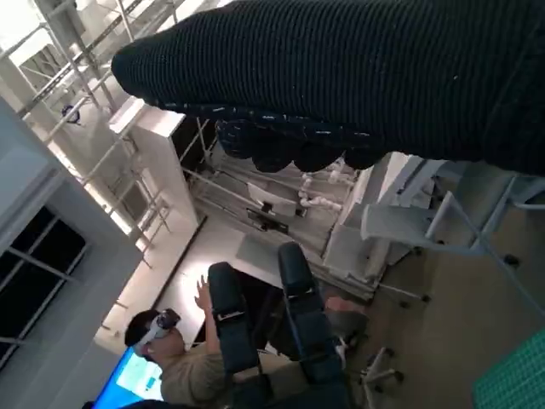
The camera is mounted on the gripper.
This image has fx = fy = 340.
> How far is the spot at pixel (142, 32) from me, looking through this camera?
3.05 m
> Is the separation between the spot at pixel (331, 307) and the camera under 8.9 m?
Yes
